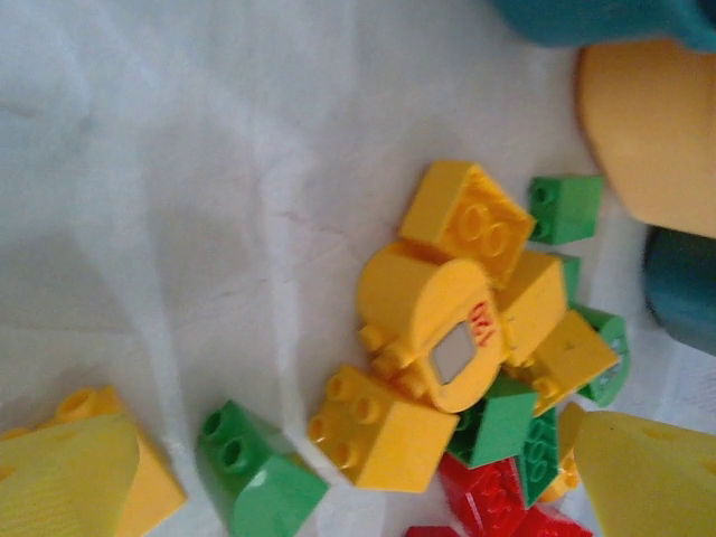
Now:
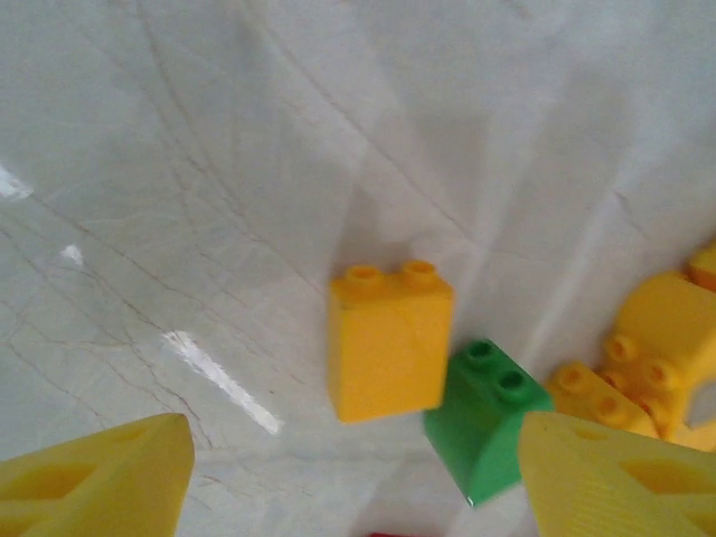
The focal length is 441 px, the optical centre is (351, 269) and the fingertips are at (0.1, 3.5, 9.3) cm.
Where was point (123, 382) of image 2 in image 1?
out of view
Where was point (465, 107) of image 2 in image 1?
[31, 228]
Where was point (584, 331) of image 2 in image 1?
[332, 337]
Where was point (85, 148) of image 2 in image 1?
out of view
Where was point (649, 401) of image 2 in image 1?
[405, 378]
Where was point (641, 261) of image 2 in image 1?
[350, 252]
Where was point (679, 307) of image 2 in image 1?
[389, 285]
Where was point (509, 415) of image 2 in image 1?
[247, 481]
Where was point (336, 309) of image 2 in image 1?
out of view
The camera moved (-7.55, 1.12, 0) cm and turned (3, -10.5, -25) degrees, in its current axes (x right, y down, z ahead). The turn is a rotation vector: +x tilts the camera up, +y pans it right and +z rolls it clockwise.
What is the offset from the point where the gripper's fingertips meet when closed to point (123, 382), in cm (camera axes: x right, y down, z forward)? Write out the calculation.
Same point in image 1: out of view, so can't triangulate
Estimated depth ≈ 11.4 cm
Right of the camera = (x − centre x) × depth ÷ focal length = (123 − 351) × 11.4 ÷ 441 = -5.9 cm
Down from the camera = (y − centre y) × depth ÷ focal length = (382 − 269) × 11.4 ÷ 441 = 2.9 cm
From the fingertips = (right, down, depth) − fingertips = (-5.9, 2.9, 11.4) − (0.1, 3.5, 9.3) = (-6.0, -0.6, 2.1) cm
Between the fingers? no
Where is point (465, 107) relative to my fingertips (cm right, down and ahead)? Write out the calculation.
Same point in image 1: (31, 228)
Lens distortion: small
Without the rotation = (31, 228) rotated by (-3, 10.5, 25) degrees = (177, 152)
Disparity in x = 177 − 465 = -288 px
Pixels from centre = 177 − 351 = -174 px
Depth = (focal length × move right − pixels from centre × move ahead) ÷ disparity = (441 × (-7.55) − (-174) × 0) ÷ (-288) = (-3329.55 − 0) ÷ (-288) = -3329.55 ÷ (-288) = 11.6 cm
Right of the camera = (x − centre x) × depth ÷ focal length = (465 − 351) × 11.6 ÷ 441 = 3.0 cm
Down from the camera = (y − centre y) × depth ÷ focal length = (107 − 269) × 11.6 ÷ 441 = -4.3 cm
From the fingertips = (right, down, depth) − fingertips = (3.0, -4.3, 11.6) − (0.1, 3.5, 9.3) = (2.9, -7.8, 2.3) cm
Between the fingers? no
